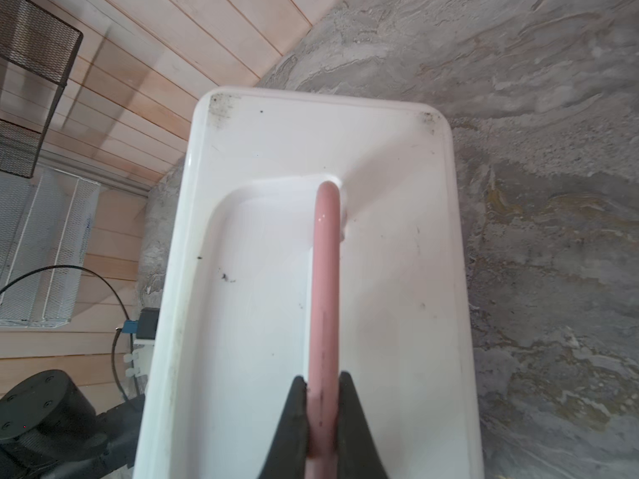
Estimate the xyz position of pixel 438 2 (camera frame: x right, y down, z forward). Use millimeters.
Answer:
(132, -248, 309)

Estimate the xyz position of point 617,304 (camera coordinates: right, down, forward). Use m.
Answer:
(0.187, 0.038, 0.182)

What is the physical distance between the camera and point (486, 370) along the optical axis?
0.218 meters

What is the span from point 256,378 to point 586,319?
21.5 centimetres

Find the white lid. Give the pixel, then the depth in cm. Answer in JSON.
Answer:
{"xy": [262, 253], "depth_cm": 11.6}

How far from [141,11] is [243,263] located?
570 millimetres

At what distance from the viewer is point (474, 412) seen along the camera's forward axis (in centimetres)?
9.8

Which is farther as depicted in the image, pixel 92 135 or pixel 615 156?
pixel 92 135

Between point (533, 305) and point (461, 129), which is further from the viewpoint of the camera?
point (461, 129)

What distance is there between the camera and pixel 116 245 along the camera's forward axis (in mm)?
823

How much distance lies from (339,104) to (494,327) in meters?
0.196

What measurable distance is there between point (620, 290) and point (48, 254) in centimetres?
91.6

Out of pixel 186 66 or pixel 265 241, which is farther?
pixel 186 66

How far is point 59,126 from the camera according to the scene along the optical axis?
0.656 meters

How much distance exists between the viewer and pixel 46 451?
242 millimetres

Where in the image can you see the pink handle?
[324,267]

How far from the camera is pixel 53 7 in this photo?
0.440 meters

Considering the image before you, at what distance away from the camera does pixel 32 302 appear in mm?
587

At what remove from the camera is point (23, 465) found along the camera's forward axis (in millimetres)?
245
